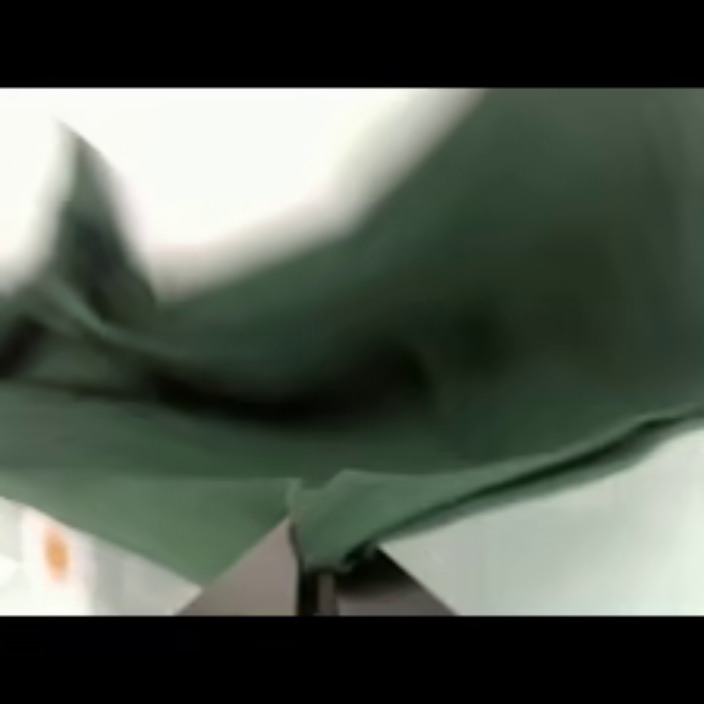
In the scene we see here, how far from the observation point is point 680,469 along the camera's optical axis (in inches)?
11.74

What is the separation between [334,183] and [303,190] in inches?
0.80

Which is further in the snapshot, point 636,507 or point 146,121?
point 146,121

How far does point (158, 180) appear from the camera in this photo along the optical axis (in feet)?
1.548

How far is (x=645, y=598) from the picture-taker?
0.311 meters

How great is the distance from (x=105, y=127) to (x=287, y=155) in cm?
16.6

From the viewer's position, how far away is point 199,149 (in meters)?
0.440

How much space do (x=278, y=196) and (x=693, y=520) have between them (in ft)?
0.868

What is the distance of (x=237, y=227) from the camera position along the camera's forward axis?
43.4 cm

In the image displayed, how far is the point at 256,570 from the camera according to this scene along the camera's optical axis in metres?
0.151

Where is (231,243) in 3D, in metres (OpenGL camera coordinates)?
(-0.045, 0.090, -0.439)

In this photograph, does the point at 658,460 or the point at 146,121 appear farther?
the point at 146,121

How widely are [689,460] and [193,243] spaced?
1.011 ft

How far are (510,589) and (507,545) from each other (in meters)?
0.022

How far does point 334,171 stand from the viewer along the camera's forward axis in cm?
38.4

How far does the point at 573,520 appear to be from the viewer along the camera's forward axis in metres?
0.330

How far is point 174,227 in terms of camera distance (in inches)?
18.56

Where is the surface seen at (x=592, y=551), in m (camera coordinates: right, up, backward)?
(0.129, -0.073, -0.326)

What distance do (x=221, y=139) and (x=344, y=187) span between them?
0.303 feet

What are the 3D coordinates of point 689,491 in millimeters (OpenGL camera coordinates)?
(157, -41, -296)
